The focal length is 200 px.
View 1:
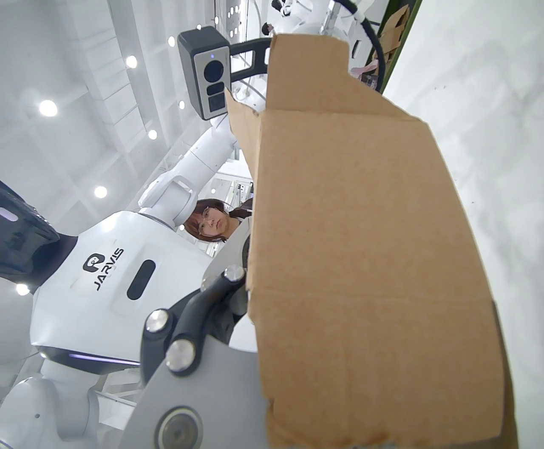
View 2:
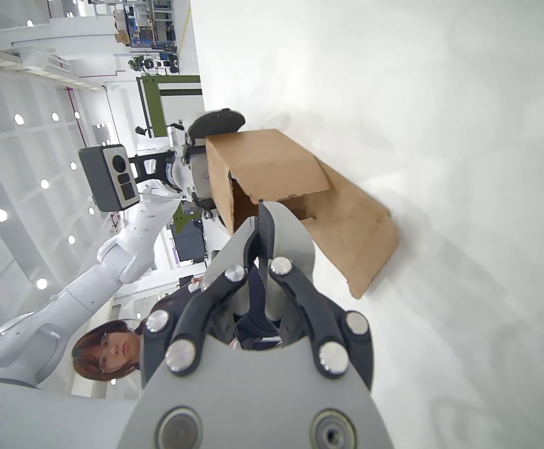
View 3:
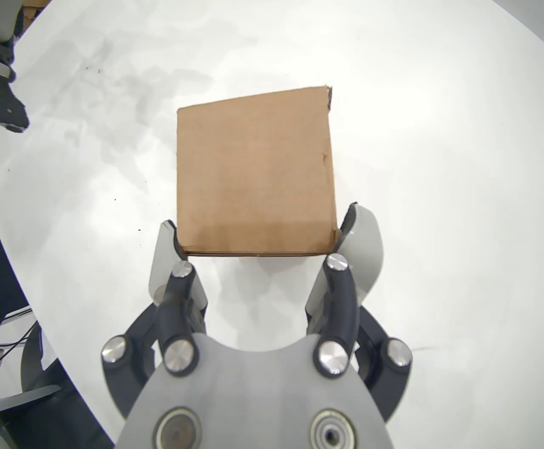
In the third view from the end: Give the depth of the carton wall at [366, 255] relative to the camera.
The carton wall at [366, 255] sits about 0.06 m away.
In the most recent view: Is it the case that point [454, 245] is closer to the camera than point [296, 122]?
nope
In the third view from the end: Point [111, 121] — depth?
That's 4.02 m.
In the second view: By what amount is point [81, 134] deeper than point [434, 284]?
I'd say 5.58 m.
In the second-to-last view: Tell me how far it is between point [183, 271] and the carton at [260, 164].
Around 6.40 m, point to point.
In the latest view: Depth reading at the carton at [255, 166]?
Roughly 0.10 m from the viewpoint.
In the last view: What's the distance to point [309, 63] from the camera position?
Close to 0.18 m.
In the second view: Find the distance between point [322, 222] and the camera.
Looks like 0.18 m.
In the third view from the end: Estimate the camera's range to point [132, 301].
Maybe 0.32 m.
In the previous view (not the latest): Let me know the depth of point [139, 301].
Around 5.48 m.
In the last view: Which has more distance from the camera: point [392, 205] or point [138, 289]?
My answer is point [138, 289].
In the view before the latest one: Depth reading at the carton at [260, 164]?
The camera is 0.16 m from the carton at [260, 164].
